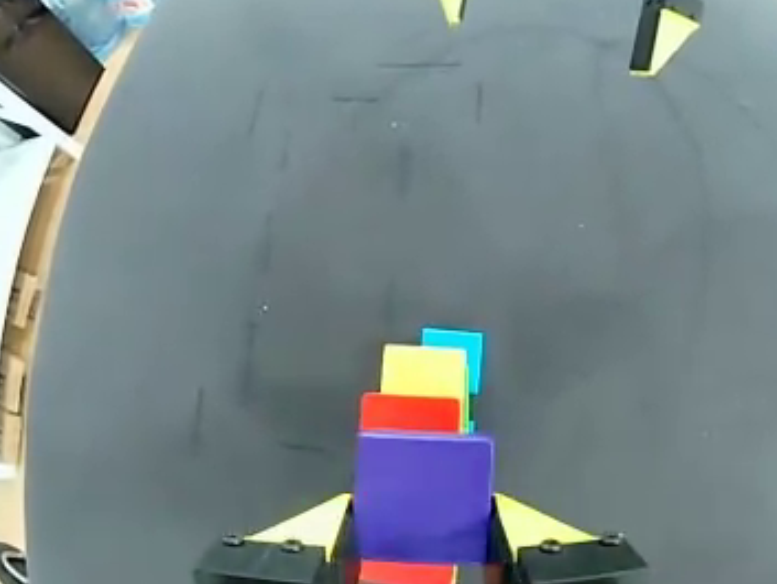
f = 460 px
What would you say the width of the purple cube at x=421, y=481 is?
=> around 28 millimeters
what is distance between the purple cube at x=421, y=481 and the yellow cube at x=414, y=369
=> around 81 millimeters
